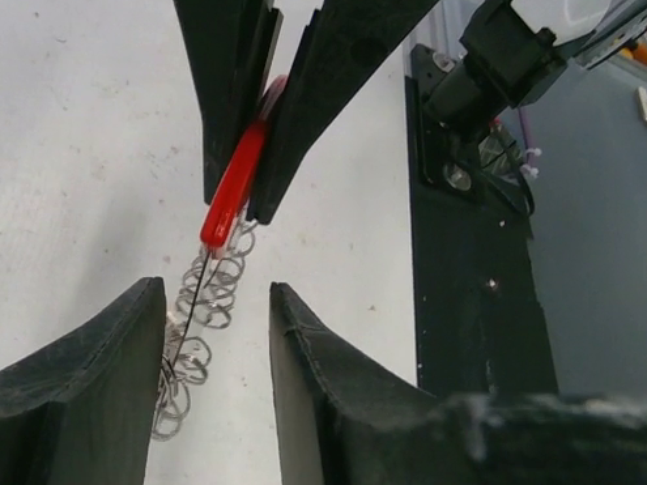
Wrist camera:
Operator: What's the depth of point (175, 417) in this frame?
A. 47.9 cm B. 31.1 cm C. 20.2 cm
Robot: B
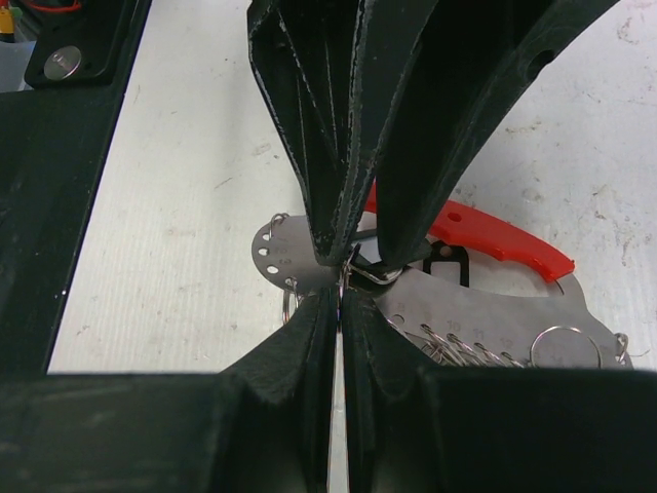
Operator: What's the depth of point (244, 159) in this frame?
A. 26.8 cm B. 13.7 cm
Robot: A
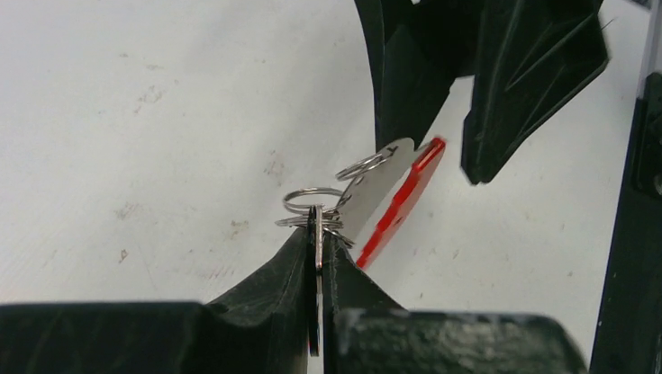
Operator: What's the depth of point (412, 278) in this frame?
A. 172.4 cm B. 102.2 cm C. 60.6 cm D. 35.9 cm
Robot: D
